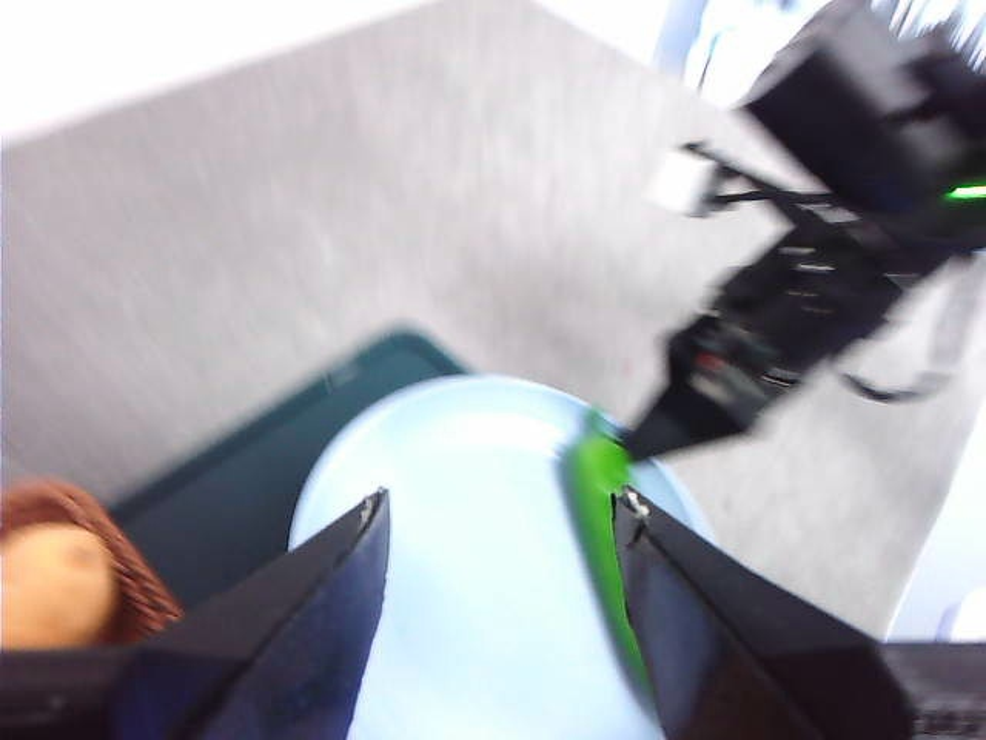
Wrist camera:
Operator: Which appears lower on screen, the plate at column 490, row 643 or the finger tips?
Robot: the plate at column 490, row 643
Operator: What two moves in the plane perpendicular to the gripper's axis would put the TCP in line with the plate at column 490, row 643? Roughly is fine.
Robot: left 0.01 metres, down 0.16 metres
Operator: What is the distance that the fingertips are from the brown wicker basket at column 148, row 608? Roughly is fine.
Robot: approximately 0.28 metres
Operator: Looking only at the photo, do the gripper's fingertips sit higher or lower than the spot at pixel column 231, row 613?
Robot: higher
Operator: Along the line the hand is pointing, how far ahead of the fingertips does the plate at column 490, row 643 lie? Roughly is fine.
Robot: approximately 0.16 metres
